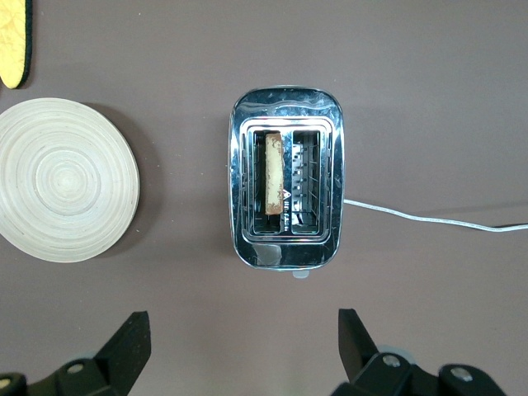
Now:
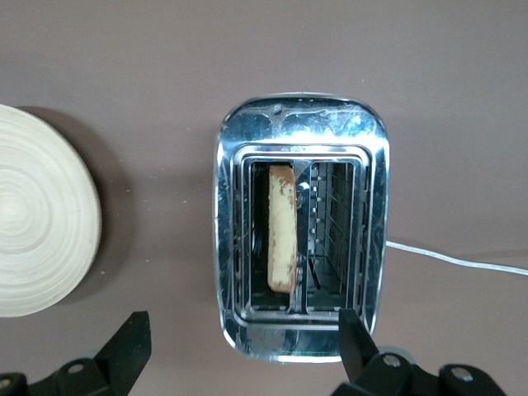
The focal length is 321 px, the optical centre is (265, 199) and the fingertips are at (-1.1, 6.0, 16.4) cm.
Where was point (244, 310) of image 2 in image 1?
[250, 233]
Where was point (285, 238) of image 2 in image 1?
[275, 173]
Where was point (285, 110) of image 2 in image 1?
[275, 96]
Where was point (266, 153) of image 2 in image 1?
[263, 125]
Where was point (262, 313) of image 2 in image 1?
[262, 234]
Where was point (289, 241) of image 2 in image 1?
[278, 175]
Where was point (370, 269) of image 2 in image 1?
[334, 201]
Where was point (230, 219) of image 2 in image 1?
[240, 169]
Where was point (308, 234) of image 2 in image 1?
[292, 180]
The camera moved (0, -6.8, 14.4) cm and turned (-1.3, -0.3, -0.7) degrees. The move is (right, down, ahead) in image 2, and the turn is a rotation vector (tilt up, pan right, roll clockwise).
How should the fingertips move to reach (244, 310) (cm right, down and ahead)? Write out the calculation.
In image 1: (250, 233)
Lens distortion: small
Without the rotation = (250, 233) rotated by (1.3, 0.3, 0.7) degrees = (251, 225)
Shift in y = 225 - 310 = -85 px
Pixels from centre = 225 - 199 = 26 px
Depth = (focal length * move down - pixels from centre * move ahead) / shift = (321 * (-6.8) - 26 * 14.4) / (-85) = (-2182.8 - 374.4) / (-85) = -2557.2 / (-85) = 30.1 cm
Right of the camera = (x - centre x) * depth / focal length = (244 - 265) * 30.1 / 321 = -2.0 cm
Down from the camera = (y - centre y) * depth / focal length = (310 - 199) * 30.1 / 321 = 10.4 cm
From the fingertips = (right, down, depth) - fingertips = (-2.0, 10.4, 30.1) - (-1.1, 6.0, 16.4) = (-0.9, 4.4, 13.7) cm
Between the fingers? no
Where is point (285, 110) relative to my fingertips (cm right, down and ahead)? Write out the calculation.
In image 1: (275, 96)
Lens distortion: small
Without the rotation = (275, 96) rotated by (1.3, 0.3, 0.7) degrees = (278, 88)
Shift in y = 88 - 110 = -22 px
Pixels from centre = 88 - 199 = -111 px
Depth = (focal length * move down - pixels from centre * move ahead) / shift = (321 * (-6.8) - (-111) * 14.4) / (-22) = (-2182.8 - (-1598.4)) / (-22) = -584.4 / (-22) = 26.6 cm
Right of the camera = (x - centre x) * depth / focal length = (285 - 265) * 26.6 / 321 = 1.7 cm
Down from the camera = (y - centre y) * depth / focal length = (110 - 199) * 26.6 / 321 = -7.4 cm
From the fingertips = (right, down, depth) - fingertips = (1.7, -7.4, 26.6) - (-1.1, 6.0, 16.4) = (2.8, -13.4, 10.2) cm
Between the fingers? no
